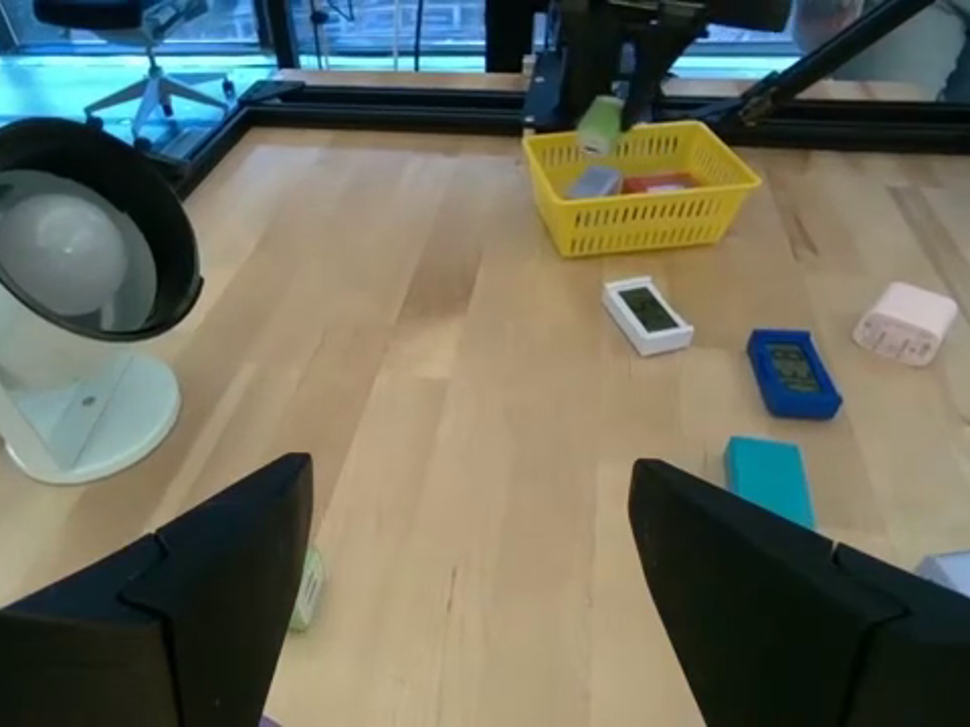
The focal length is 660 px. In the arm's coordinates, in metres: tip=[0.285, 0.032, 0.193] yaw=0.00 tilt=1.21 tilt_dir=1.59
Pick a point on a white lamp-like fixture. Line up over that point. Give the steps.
White lamp-like fixture: pixel (49, 279)
Spot straight below the gripper: below the image
Error right in the image ≈ -0.177 m
Error up in the image ≈ 0.180 m
Image right, in the arm's axes = (cos(yaw), sin(yaw)) = (cos(0.00), sin(0.00)) = (1.000, 0.000)
Image up, in the arm's axes = (-sin(yaw), cos(yaw)) = (0.000, 1.000)
Move = error right × image right + error up × image up = -0.177 × (1.000, 0.000) + 0.180 × (0.000, 1.000) = (-0.177, 0.180) m
Goal = tip + move = (0.285, 0.032) + (-0.177, 0.180) = (0.108, 0.212) m
Length of the move = √((-0.177)² + 0.180²) = 0.252 m
Lined up before the move (within 0.02 m)? 0.252 ≥ 0.02, so no
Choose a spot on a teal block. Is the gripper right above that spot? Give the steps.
Teal block: pixel (762, 463)
Spot straight below the gripper: below the image
Error right in the image ≈ 0.166 m
Error up in the image ≈ 0.154 m
Image right, in the arm's axes = (cos(yaw), sin(yaw)) = (cos(0.00), sin(0.00)) = (1.000, 0.000)
Image up, in the arm's axes = (-sin(yaw), cos(yaw)) = (0.000, 1.000)
Move = error right × image right + error up × image up = 0.166 × (1.000, 0.000) + 0.154 × (0.000, 1.000) = (0.166, 0.154) m
Goal = tip + move = (0.285, 0.032) + (0.166, 0.154) = (0.451, 0.186) m
Length of the move = √(0.166² + 0.154²) = 0.226 m
Lined up (within 0.02 m)? 0.226 ≥ 0.02, so no
